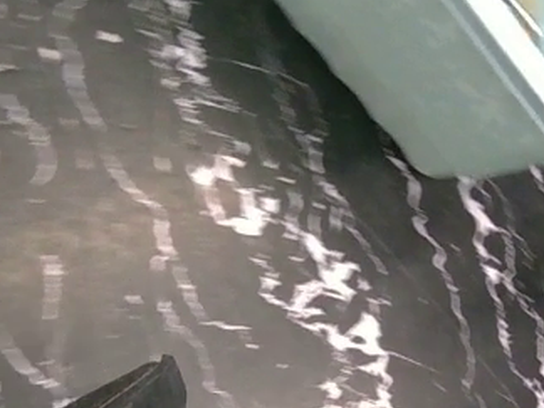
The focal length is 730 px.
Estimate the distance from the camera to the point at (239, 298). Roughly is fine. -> ~14 inches.
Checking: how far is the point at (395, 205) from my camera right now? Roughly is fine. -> ~15 inches.
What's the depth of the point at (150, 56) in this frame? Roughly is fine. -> ~14 inches.
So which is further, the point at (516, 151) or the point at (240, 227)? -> The point at (240, 227).
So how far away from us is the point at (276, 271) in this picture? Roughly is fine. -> ~14 inches.
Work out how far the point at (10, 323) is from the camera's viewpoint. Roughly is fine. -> ~13 inches.
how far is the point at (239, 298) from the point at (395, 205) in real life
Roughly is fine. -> ~4 inches.
